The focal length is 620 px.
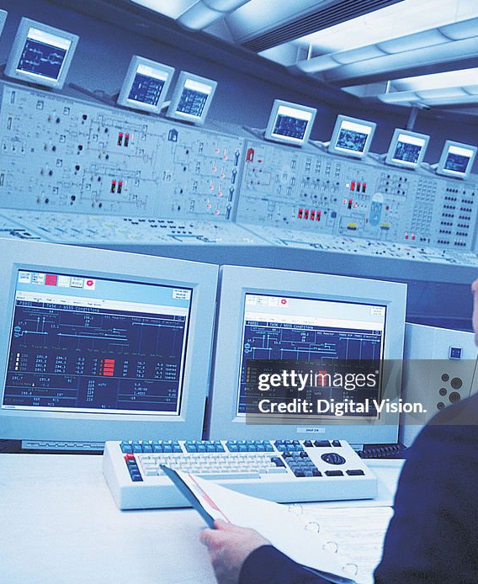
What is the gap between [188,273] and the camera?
1509 mm

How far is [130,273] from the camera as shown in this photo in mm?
1454

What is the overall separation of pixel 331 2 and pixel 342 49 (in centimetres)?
199

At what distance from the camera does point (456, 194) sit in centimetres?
661

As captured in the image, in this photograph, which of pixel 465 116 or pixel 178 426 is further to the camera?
pixel 465 116

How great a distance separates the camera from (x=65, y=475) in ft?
4.50

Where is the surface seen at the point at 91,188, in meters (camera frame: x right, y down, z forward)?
(-1.06, -0.75, 4.40)

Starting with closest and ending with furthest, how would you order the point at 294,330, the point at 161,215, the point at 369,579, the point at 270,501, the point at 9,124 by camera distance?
the point at 369,579 → the point at 270,501 → the point at 294,330 → the point at 9,124 → the point at 161,215

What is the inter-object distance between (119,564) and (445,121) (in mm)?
7972

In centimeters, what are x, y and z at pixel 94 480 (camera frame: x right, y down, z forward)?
(-31, 40, 136)

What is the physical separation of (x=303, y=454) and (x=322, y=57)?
482 centimetres

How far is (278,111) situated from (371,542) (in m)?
4.64

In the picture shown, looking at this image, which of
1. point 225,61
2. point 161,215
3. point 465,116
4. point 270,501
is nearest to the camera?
point 270,501

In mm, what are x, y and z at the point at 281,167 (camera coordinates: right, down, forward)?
(387, -1139, 5561)

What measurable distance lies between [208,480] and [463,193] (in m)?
6.06

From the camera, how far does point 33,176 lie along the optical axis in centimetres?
408

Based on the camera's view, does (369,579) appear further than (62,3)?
No

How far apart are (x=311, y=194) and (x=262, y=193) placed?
59 centimetres

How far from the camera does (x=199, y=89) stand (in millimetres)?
4770

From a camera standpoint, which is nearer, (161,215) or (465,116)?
(161,215)

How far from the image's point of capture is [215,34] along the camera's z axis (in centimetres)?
521

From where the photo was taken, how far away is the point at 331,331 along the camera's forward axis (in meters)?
1.67

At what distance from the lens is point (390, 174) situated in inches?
246
